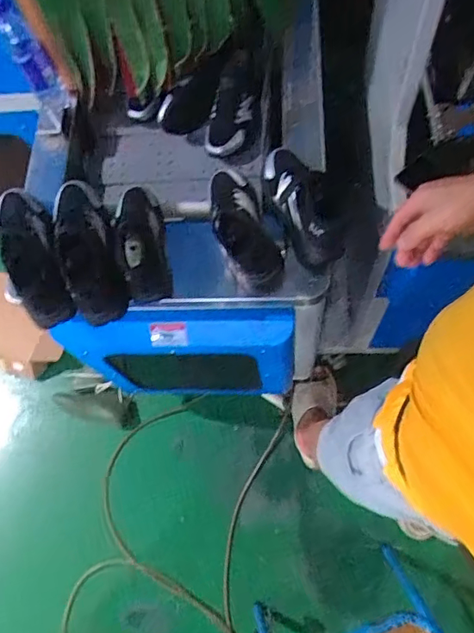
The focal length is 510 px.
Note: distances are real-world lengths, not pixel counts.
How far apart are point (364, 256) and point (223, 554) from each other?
3.071 feet

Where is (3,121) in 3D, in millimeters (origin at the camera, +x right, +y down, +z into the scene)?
(-570, -476, 1233)

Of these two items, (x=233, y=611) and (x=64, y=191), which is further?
(x=233, y=611)

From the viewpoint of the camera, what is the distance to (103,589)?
1379mm

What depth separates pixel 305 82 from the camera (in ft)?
3.612

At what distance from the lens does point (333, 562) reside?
55.38 inches

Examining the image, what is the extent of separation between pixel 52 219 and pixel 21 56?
1.157ft

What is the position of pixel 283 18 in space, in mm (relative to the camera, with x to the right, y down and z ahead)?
(100, -647, 1099)

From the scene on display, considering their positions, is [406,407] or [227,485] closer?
[406,407]

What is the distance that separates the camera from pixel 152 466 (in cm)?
144.6

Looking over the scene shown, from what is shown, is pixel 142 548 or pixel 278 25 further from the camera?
pixel 142 548

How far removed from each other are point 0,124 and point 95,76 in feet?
1.015

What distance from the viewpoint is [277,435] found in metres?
1.532

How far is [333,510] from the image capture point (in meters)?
1.450

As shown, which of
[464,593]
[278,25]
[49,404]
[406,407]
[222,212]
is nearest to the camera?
[406,407]

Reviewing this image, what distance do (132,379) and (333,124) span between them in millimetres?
811

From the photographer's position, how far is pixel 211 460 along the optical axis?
4.901 ft

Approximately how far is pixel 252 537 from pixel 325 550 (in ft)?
0.681

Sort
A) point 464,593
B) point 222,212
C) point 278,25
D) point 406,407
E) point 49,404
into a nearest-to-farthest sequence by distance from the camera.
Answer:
point 406,407 → point 222,212 → point 278,25 → point 464,593 → point 49,404

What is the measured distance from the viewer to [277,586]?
4.574 feet

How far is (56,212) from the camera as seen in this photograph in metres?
0.949

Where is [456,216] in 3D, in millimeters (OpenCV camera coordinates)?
(258, -117, 594)

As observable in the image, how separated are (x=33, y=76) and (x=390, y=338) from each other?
1073mm
